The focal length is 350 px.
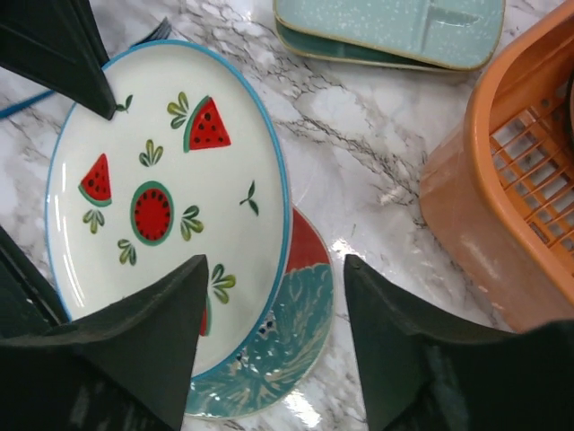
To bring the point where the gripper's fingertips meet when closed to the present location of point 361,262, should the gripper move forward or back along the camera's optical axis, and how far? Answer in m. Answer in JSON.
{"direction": "back", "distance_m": 0.019}

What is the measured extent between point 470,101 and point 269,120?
11.1cm

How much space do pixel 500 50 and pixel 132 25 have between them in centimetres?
39.4

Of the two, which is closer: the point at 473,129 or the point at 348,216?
the point at 473,129

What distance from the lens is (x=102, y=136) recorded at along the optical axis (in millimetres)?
248

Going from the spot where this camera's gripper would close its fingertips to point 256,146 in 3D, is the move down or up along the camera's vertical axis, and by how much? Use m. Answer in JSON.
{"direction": "up", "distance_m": 0.057}

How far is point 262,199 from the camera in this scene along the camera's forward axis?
185 millimetres

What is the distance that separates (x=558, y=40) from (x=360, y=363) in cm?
28.2

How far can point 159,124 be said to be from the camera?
0.741 feet

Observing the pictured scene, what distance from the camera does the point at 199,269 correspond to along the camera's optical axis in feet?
0.445

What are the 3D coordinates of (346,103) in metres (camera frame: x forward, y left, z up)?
(0.362, -0.059, 0.117)

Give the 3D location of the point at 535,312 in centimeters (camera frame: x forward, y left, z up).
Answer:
(21.5, -15.2, -5.8)

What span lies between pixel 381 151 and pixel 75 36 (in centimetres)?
26.9

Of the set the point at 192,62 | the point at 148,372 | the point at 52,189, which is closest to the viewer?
the point at 148,372

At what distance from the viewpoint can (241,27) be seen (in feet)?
1.238

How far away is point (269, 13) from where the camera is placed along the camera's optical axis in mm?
378

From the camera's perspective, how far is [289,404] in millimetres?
328

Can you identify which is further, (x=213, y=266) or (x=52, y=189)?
(x=52, y=189)

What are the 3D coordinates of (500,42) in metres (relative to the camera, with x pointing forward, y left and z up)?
(0.364, -0.220, 0.183)

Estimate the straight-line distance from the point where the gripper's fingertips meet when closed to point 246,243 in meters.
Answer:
0.046

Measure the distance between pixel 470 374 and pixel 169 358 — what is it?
0.082m

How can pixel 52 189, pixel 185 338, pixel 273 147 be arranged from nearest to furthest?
pixel 185 338 < pixel 273 147 < pixel 52 189

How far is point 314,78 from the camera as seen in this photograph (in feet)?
1.204

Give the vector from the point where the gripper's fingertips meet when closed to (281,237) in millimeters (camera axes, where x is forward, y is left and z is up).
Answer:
(25, -2, 10)

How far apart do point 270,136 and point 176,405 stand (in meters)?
0.126

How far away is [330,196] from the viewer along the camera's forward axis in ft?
1.151

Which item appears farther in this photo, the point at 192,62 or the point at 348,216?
the point at 348,216
